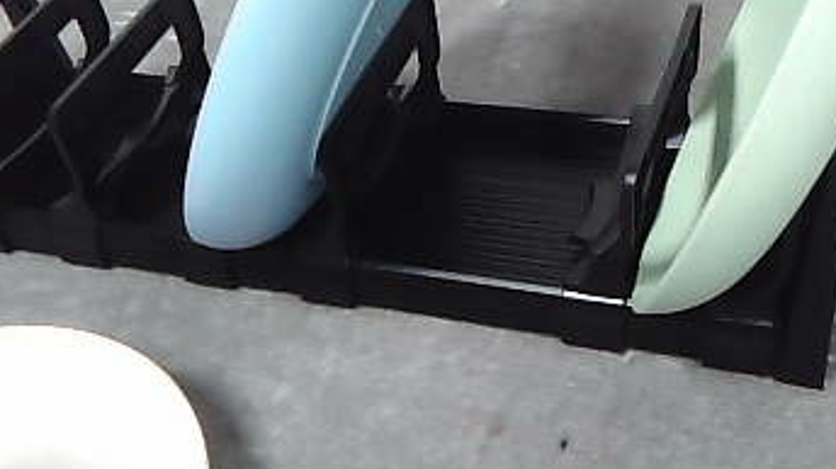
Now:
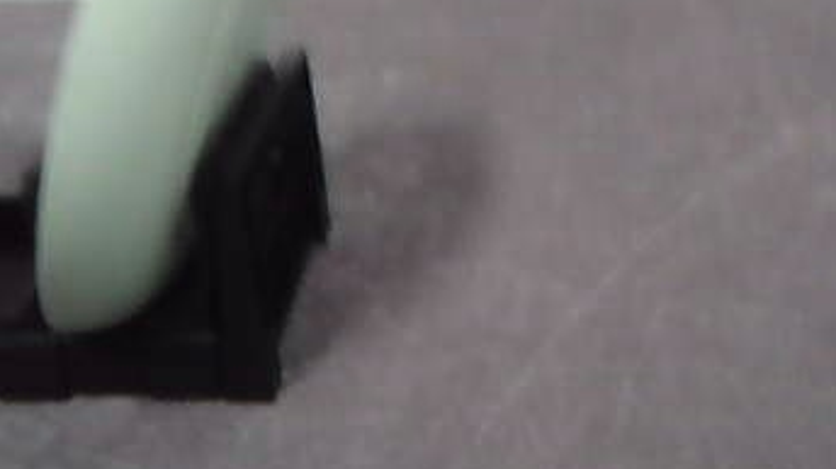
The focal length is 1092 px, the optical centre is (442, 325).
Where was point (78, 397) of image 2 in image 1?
[633, 352]
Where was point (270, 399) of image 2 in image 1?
[819, 387]
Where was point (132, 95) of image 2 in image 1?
[796, 174]
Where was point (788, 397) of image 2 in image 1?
out of view
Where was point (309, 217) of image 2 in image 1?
out of view
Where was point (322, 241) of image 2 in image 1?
out of view
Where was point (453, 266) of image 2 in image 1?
out of view
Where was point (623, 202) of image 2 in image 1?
out of view
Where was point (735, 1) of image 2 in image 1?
out of view
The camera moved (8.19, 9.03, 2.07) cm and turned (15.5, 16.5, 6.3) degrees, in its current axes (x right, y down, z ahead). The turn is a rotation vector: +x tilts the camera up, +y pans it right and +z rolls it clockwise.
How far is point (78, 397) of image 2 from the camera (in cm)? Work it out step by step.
Same point in image 1: (633, 352)
Lens distortion: small
Corrected for the turn = (633, 352) rotated by (-15.5, -16.5, -6.3) degrees = (335, 652)
Parallax in x = 335 − 78 = 257 px
Pixels from centre = 335 − 442 = -107 px
Depth = (focal length × move right − pixels from centre × move ahead) ÷ parallax = (1092 × 8.19 − (-107) × 2.07) ÷ 257 = (8943.48 − (-221.49)) ÷ 257 = 9164.97 ÷ 257 = 35.7 cm
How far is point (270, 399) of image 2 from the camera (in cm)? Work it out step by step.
Same point in image 1: (819, 387)
Lens distortion: small
Corrected for the turn = (819, 387) rotated by (-15.5, -16.5, -6.3) degrees = (520, 659)
Parallax in y = 659 − 399 = 260 px
Pixels from centre = 659 − 325 = 334 px
Depth = (focal length × move down − pixels from centre × move ahead) ÷ parallax = (1092 × 9.03 − 334 × 2.07) ÷ 260 = (9860.76 − 691.38) ÷ 260 = 9169.38 ÷ 260 = 35.3 cm
